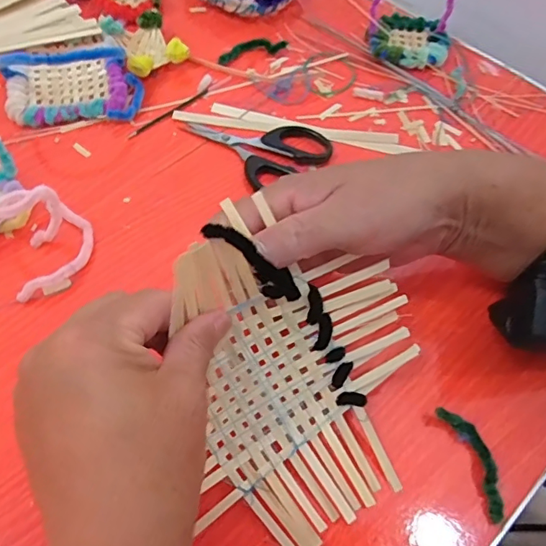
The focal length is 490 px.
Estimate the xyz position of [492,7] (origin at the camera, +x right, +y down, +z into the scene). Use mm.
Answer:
(171, -209, 435)

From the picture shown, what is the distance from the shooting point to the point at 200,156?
1.220ft

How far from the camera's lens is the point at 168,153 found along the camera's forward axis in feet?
1.212

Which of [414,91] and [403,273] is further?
[414,91]

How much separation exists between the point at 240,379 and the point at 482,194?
152mm

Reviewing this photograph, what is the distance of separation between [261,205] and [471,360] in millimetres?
163

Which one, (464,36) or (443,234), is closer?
(443,234)

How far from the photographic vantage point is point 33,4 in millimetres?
441

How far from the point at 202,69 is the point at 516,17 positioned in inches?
9.62

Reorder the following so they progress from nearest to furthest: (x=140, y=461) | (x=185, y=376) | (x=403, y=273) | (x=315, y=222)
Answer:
(x=140, y=461) < (x=185, y=376) < (x=315, y=222) < (x=403, y=273)

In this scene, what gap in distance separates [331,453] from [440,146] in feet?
0.841

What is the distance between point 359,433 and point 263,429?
5.3 cm

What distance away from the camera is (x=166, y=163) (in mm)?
363

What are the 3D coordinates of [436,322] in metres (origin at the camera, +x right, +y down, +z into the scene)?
(0.099, 0.032, 0.317)

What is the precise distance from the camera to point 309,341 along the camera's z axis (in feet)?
0.873

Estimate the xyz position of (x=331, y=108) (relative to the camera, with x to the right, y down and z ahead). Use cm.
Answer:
(4.4, -12.9, 41.3)

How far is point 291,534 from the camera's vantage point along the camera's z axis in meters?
0.241

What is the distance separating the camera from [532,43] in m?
0.418

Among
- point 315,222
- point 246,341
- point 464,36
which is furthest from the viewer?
point 464,36

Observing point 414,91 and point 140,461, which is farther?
point 414,91

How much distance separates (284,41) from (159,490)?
15.39 inches

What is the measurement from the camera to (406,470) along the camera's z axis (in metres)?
0.269

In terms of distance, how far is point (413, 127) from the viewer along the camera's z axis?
16.12 inches
